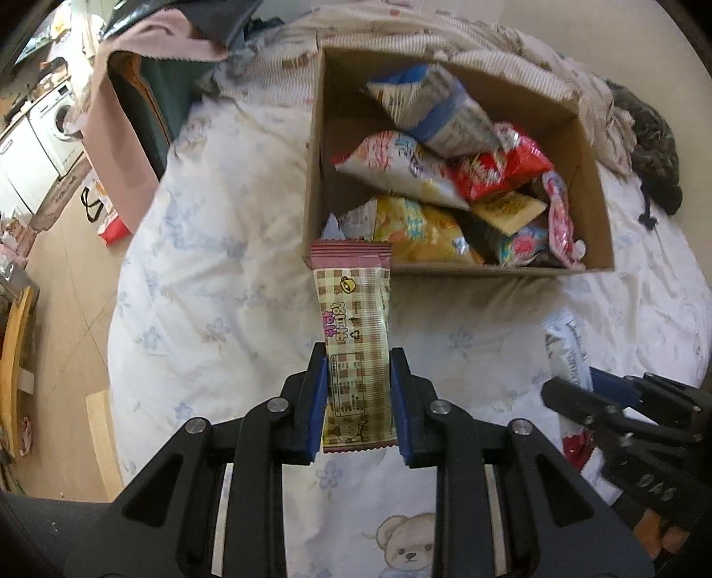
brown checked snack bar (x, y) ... column 353, row 337
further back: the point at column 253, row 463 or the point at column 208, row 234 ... the point at column 208, row 234
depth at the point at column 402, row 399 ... 0.081 meters
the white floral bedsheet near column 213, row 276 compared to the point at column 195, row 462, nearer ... the point at column 195, row 462
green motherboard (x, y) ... not in the image
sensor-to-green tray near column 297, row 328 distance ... not visible
